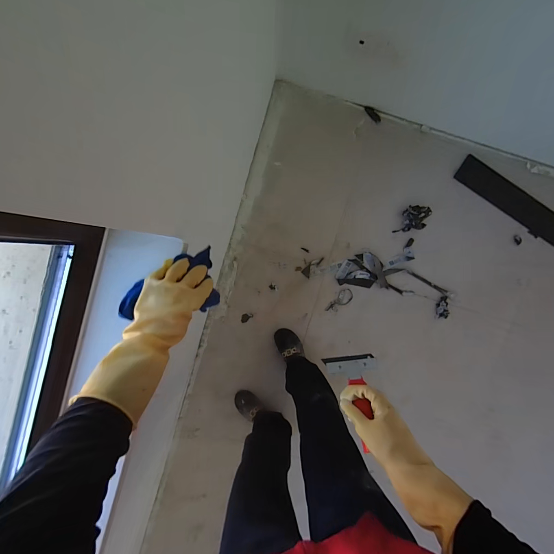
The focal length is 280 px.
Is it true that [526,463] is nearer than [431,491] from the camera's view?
No

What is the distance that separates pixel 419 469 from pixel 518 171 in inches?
46.83

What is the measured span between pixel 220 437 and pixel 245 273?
68.3 cm

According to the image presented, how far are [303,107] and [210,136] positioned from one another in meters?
0.392

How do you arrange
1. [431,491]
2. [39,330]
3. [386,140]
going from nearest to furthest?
[431,491] → [39,330] → [386,140]

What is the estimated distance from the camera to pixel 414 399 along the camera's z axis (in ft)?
3.469

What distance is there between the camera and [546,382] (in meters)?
1.008

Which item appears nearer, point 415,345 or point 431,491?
point 431,491

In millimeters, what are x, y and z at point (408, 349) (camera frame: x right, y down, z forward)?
(498, 274, 1059)

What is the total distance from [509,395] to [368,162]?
1020 millimetres

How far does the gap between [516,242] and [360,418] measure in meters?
1.018

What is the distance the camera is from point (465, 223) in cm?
109.0

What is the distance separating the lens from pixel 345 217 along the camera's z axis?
1.044m

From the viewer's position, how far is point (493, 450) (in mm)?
1049

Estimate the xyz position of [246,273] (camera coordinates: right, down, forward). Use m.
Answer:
(-0.118, -0.013, 1.069)

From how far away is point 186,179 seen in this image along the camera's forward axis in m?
0.824

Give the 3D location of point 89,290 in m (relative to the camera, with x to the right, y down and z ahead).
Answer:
(-0.324, 0.024, 0.481)

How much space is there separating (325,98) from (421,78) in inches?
13.49

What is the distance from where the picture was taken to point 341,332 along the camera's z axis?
42.28 inches

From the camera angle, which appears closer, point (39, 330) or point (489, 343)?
point (39, 330)

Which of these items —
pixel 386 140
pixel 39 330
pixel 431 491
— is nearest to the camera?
pixel 431 491

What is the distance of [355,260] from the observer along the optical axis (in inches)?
41.37

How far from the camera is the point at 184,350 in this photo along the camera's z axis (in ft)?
3.496
